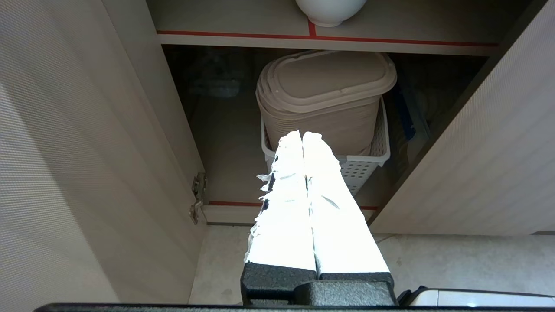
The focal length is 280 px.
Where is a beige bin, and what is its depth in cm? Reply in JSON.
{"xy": [321, 87], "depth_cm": 48.3}
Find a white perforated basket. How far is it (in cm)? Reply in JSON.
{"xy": [359, 166], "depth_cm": 58.1}
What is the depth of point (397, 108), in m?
0.654
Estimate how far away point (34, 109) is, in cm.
21.2
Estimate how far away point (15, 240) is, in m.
0.208
